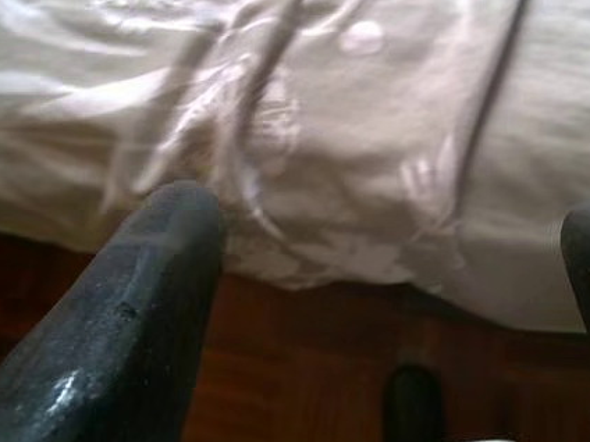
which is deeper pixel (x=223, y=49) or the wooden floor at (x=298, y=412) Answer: The wooden floor at (x=298, y=412).
